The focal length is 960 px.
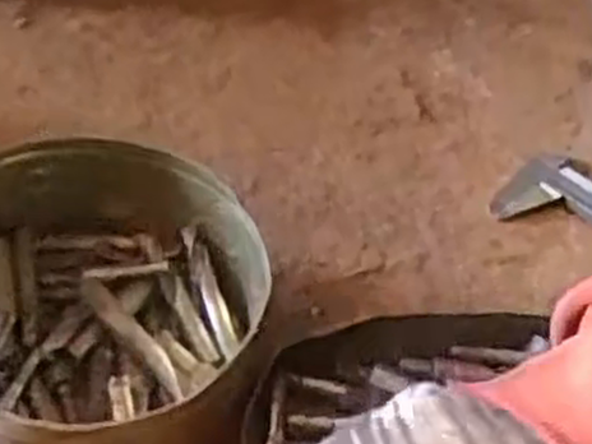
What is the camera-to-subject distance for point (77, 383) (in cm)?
51.4

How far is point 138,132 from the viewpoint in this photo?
0.68 meters

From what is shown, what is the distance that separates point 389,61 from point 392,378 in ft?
1.15

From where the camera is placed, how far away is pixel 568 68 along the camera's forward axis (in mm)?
845

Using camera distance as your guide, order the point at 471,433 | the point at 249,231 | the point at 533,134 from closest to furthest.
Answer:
the point at 471,433, the point at 249,231, the point at 533,134

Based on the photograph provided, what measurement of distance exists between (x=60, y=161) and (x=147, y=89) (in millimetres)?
182

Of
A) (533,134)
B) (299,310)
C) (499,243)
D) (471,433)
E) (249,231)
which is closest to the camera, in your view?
(471,433)

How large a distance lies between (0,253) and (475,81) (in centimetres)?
44.2

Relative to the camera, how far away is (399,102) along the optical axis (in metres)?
0.77

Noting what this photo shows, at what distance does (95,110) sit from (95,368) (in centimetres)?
24.1

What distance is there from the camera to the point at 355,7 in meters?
0.92

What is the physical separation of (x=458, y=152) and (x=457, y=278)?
0.12 m

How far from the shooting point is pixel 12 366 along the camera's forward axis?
50.4 cm

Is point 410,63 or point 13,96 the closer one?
point 13,96

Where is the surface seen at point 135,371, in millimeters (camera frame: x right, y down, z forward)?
(-84, 78, 513)

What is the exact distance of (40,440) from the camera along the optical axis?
421 mm

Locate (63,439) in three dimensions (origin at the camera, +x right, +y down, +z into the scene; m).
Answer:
(-0.100, 0.092, 0.422)

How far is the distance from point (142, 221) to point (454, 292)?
213 millimetres

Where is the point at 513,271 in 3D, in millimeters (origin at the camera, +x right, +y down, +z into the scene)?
(149, 33, 670)

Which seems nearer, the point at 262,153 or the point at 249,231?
the point at 249,231

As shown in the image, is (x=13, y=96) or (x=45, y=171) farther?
(x=13, y=96)

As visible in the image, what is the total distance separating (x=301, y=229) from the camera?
2.127 ft

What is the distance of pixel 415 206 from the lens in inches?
27.01
